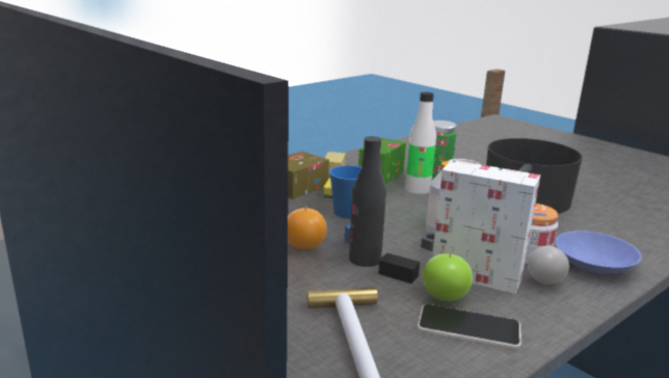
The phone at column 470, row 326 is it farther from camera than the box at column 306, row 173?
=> nope
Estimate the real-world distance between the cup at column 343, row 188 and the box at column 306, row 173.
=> 16 cm
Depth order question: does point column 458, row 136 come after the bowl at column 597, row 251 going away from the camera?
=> yep
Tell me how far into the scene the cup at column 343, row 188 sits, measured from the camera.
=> 125 cm
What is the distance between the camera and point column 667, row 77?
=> 182 cm
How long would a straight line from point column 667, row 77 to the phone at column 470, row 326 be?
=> 129 cm
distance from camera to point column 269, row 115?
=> 39 cm
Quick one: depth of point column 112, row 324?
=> 74 cm
